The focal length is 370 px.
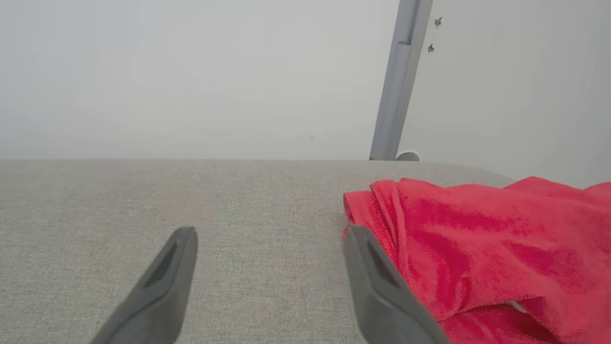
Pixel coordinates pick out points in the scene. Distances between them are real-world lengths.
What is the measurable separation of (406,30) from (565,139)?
15.38 inches

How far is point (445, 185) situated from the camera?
38.7 cm

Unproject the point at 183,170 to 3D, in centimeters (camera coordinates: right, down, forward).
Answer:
(-12.9, -0.2, 37.2)

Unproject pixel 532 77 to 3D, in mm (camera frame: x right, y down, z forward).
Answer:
(365, -153, 627)

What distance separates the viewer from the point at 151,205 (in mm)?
315

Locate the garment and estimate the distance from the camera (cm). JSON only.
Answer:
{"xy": [515, 270], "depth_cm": 21.7}

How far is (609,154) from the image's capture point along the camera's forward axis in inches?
29.03

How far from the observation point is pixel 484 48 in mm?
589

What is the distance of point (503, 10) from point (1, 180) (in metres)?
0.685

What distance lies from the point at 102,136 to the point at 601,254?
58.2 centimetres

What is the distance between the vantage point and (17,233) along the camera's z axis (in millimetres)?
269

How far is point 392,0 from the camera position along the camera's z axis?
499 mm

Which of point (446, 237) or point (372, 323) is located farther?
point (446, 237)

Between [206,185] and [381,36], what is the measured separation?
336mm

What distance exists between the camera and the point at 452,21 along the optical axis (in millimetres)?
556

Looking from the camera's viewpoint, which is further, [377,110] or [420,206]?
[377,110]

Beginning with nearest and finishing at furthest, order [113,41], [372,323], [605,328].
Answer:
[372,323], [605,328], [113,41]

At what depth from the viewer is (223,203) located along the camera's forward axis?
32.5cm
